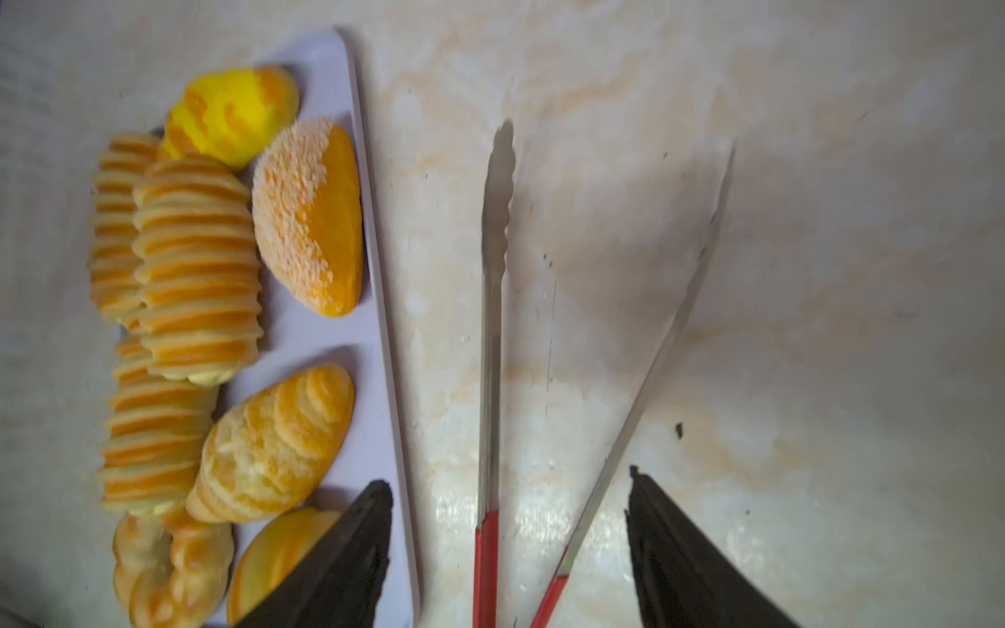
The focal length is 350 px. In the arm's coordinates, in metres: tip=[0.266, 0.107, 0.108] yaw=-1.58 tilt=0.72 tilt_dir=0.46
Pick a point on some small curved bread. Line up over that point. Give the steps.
Small curved bread: at (274, 443)
Where the gripper would land: (572, 441)
Gap right in the image ≈ -0.160 m
Gap up in the image ≈ -0.004 m
Image right, in the arm's axes = (cos(yaw), sin(yaw)) = (cos(-1.58), sin(-1.58)) = (-0.009, -1.000)
Image up, in the arm's axes = (-sin(yaw), cos(yaw)) = (1.000, -0.009)
Move = gap right * image right + gap up * image up = -0.160 * (-0.009, -1.000) + (-0.004) * (1.000, -0.009) = (-0.003, 0.160) m
Target = tip + move = (0.266, 0.107) + (-0.003, 0.160) = (0.263, 0.267) m
Length of the move = sqrt((-0.003)^2 + 0.160^2) = 0.160 m
Lined up already (within 0.02 m)? 0.160 >= 0.02, so no
